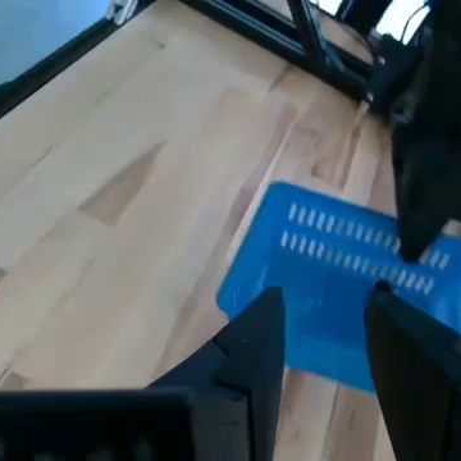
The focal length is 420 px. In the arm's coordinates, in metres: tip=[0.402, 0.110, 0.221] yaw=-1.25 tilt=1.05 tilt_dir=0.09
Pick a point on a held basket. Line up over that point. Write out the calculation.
Held basket: at (357, 282)
Spot straight below the gripper: (176, 449)
Offset right in the image ≈ 0.092 m
Offset up in the image ≈ 0.097 m
Image right, in the arm's axes = (cos(yaw), sin(yaw)) = (cos(-1.25), sin(-1.25)) = (0.315, -0.949)
Image up, in the arm's axes = (-sin(yaw), cos(yaw)) = (0.949, 0.315)
Move = offset right * image right + offset up * image up = 0.092 * (0.315, -0.949) + 0.097 * (0.949, 0.315) = (0.121, -0.057) m
New position = tip + move = (0.402, 0.110) + (0.121, -0.057) = (0.523, 0.053) m
Distance to move = sqrt(0.121^2 + (-0.057)^2) = 0.134 m
Lined up to begin with (within 0.02 m)? 0.134 >= 0.02, so no
